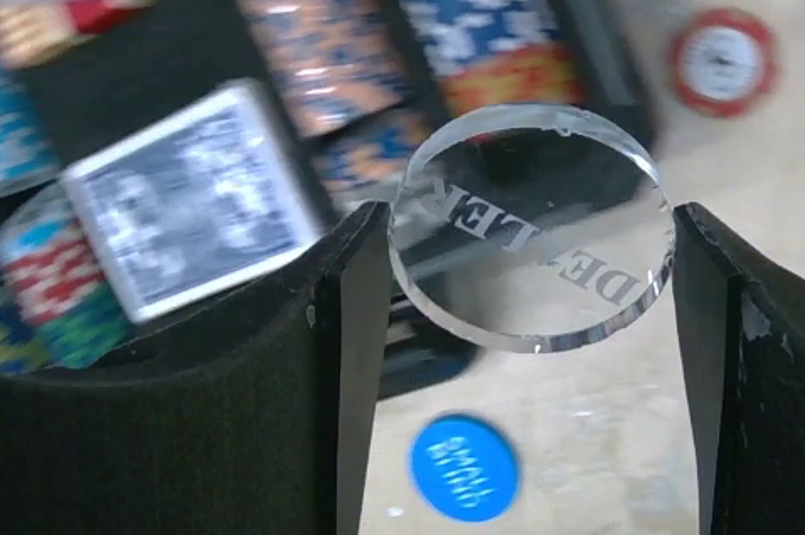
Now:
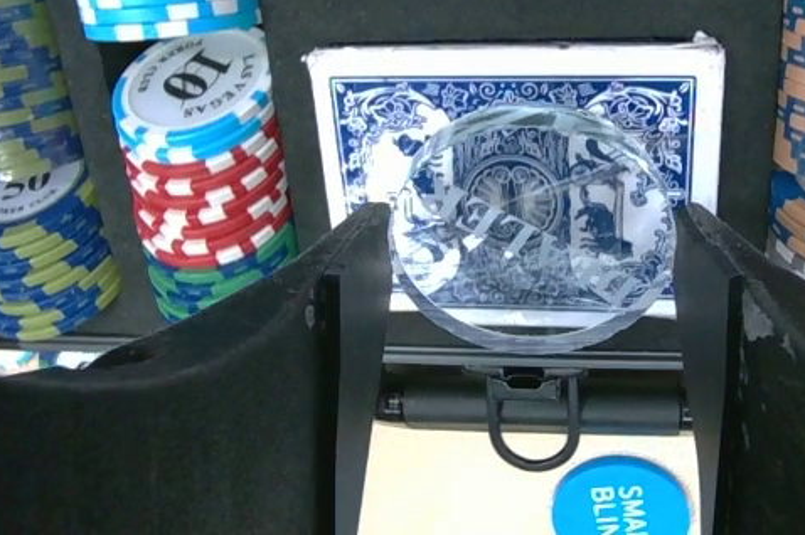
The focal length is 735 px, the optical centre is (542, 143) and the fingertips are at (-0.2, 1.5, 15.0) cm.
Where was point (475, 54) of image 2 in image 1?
[136, 136]
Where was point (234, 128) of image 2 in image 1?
[54, 227]
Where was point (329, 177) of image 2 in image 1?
[103, 238]
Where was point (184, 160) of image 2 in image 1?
[31, 252]
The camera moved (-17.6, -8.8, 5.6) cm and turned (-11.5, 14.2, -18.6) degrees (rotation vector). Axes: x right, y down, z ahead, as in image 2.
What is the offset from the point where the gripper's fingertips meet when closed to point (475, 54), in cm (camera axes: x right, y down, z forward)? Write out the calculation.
In image 1: (136, 136)
Lens distortion: small
With the camera's turn undone = (136, 136) rotated by (11.5, -14.2, 18.6) degrees = (-113, -227)
Disparity in x = -113 - 475 = -588 px
Pixels from centre = -113 - 542 = -655 px
Depth = (focal length * move right - pixels from centre * move ahead) / disparity = (735 * (-17.6) - (-655) * 5.6) / (-588) = (-12936 - (-3668)) / (-588) = -9268 / (-588) = 15.8 cm
Right of the camera = (x - centre x) * depth / focal length = (475 - 542) * 15.8 / 735 = -1.4 cm
Down from the camera = (y - centre y) * depth / focal length = (54 - 143) * 15.8 / 735 = -1.9 cm
Offset = (right, down, depth) - fingertips = (-1.4, -1.9, 15.8) - (-0.2, 1.5, 15.0) = (-1.2, -3.4, 0.8) cm
Between the fingers? no
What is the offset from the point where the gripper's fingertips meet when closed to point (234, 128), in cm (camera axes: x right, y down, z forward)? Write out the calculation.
In image 1: (54, 227)
Lens distortion: small
With the camera's turn undone = (54, 227) rotated by (11.5, -14.2, 18.6) degrees = (-256, -155)
Disparity in x = -256 - 234 = -490 px
Pixels from centre = -256 - 542 = -798 px
Depth = (focal length * move right - pixels from centre * move ahead) / disparity = (735 * (-17.6) - (-798) * 5.6) / (-490) = (-12936 - (-4468.8)) / (-490) = -8467.2 / (-490) = 17.3 cm
Right of the camera = (x - centre x) * depth / focal length = (234 - 542) * 17.3 / 735 = -7.2 cm
Down from the camera = (y - centre y) * depth / focal length = (128 - 143) * 17.3 / 735 = -0.4 cm
Offset = (right, down, depth) - fingertips = (-7.2, -0.4, 17.3) - (-0.2, 1.5, 15.0) = (-7.0, -1.9, 2.3) cm
Between the fingers? no
